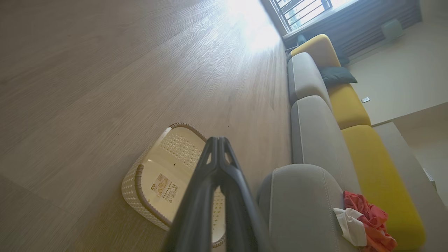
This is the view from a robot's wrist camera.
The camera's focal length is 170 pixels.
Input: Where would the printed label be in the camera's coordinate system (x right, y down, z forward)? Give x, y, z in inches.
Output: -6.8, 7.8, 20.0
